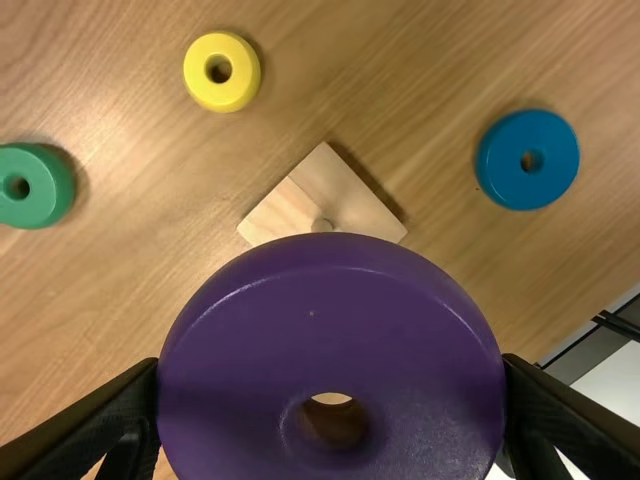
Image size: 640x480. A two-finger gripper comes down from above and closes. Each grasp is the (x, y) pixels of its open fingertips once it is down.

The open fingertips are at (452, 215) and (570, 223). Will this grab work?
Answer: No

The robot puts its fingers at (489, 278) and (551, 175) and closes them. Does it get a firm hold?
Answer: No

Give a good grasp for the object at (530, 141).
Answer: [[510, 222], [528, 95]]

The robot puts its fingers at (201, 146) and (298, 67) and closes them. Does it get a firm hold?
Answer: No

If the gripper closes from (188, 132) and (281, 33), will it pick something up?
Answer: Yes

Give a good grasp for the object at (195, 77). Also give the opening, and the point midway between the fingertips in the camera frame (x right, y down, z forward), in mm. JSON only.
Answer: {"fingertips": [[195, 119], [259, 31]], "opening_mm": 71, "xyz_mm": [-64, -107, 257]}

